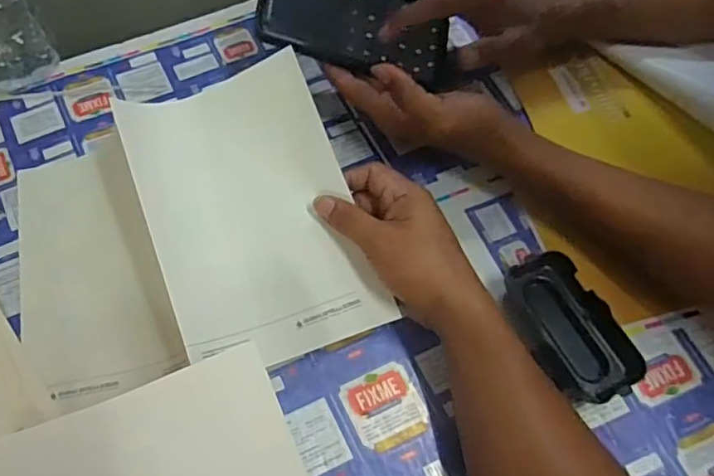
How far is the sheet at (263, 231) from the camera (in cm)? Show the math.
Edge pixels: (202, 91), (302, 356)
Actual span ≈ 20.4 cm
Apparent span = sqrt((302 - 202)^2 + (356 - 91)^2) = 283 px
Focal length ≈ 590 px
Depth = focal length * actual span / apparent span = 590 * 20.4 / 283 = 42.5 cm
